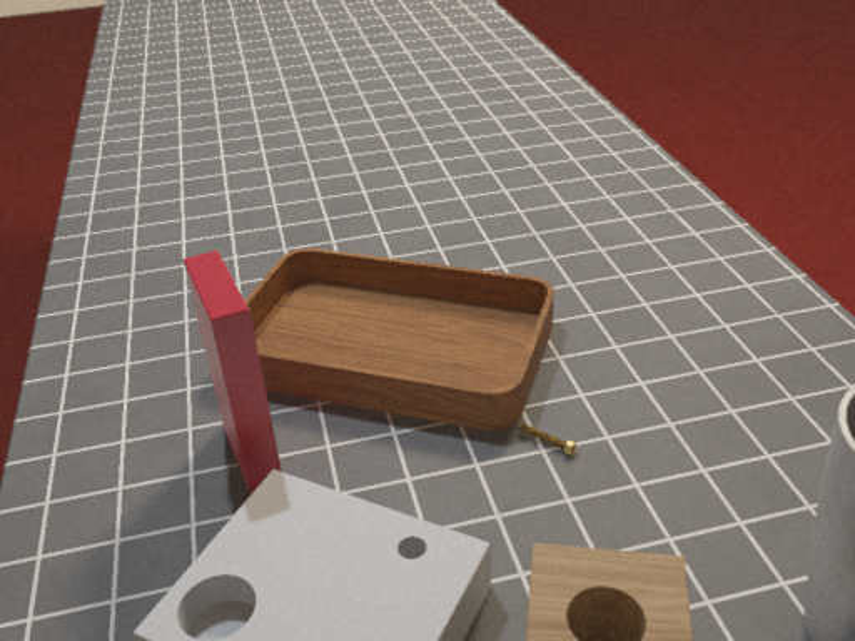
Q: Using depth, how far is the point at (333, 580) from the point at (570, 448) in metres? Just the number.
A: 0.16
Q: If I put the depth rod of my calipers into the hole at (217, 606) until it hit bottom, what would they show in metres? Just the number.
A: 0.02
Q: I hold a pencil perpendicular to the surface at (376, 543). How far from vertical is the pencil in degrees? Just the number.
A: 0
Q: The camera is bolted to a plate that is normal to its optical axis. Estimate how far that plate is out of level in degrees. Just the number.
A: 55
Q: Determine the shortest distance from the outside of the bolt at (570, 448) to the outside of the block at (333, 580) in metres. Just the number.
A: 0.10
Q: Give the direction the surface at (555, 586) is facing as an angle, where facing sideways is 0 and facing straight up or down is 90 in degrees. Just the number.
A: 90
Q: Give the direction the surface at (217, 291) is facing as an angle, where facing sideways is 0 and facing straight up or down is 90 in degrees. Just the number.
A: 90
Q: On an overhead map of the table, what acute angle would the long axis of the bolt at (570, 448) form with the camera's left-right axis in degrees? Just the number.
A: 36
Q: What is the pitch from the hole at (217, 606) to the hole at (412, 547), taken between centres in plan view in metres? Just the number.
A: 0.09
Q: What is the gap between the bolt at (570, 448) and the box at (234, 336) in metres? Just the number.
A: 0.14
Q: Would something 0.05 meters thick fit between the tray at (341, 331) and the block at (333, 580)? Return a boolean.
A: True
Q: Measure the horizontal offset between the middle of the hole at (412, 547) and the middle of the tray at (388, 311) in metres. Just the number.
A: 0.20
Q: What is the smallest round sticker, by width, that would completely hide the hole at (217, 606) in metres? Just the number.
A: 0.03
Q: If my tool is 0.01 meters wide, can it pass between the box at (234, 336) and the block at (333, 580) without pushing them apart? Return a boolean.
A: True
